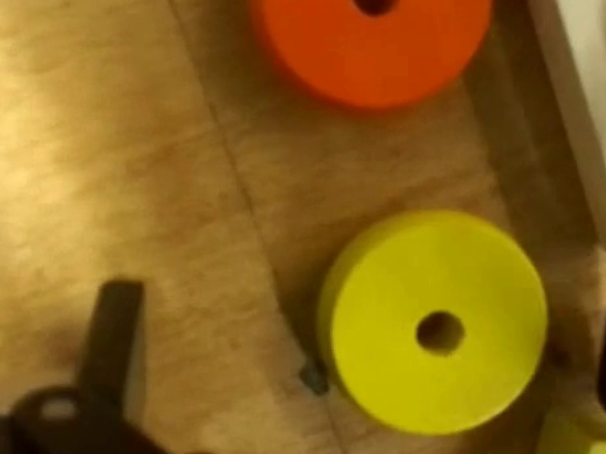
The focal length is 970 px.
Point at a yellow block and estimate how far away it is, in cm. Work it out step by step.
Position in the image: (435, 306)
Edges: (318, 322), (545, 322)
Apparent size = 545 - 318 = 227 px
Physical size: about 3.6 cm
Distance from the camera = focal length * physical size / apparent size = 970 * 3.6 / 227 = 15.4 cm
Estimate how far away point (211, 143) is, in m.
0.16
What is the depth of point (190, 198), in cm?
16.0
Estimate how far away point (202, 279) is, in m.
0.16
